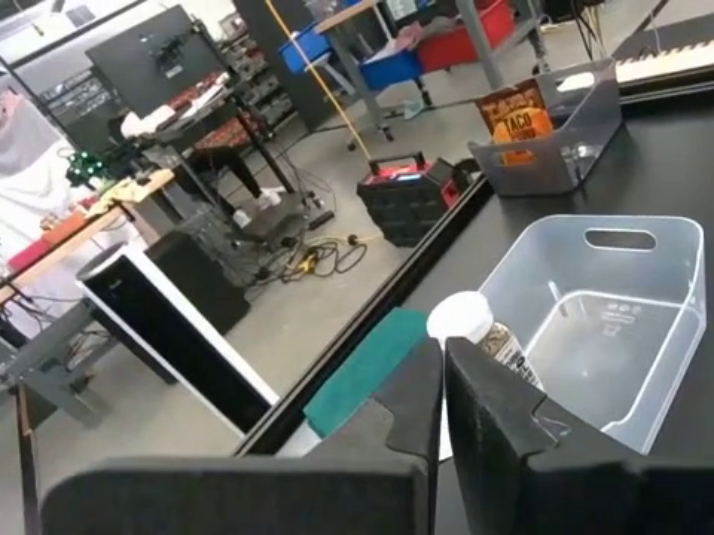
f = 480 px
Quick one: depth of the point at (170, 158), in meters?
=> 3.299 m
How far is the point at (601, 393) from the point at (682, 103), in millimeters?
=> 450 mm
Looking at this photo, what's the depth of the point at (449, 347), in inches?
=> 3.8 in
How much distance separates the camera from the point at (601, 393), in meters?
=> 0.338 m
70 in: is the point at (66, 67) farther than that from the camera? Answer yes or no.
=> yes
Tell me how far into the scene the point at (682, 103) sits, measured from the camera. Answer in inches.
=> 22.7 in
